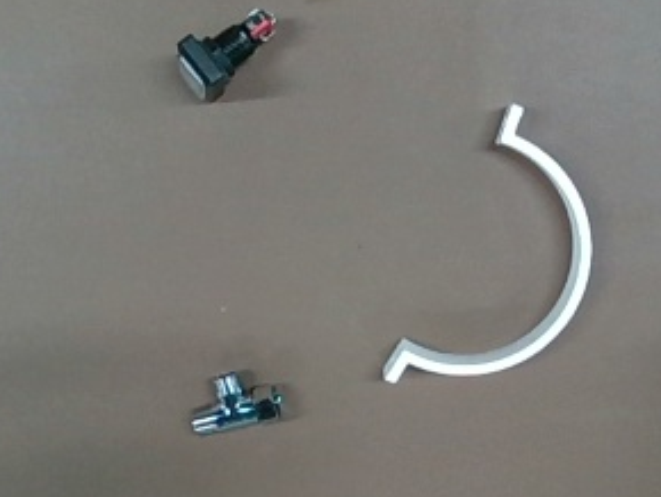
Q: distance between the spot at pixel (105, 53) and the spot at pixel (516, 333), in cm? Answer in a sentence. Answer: The spot at pixel (516, 333) lies at a distance from the spot at pixel (105, 53) of about 32.5 cm.
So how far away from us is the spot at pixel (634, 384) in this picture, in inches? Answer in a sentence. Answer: The camera sees the spot at pixel (634, 384) at a depth of 23.0 in.
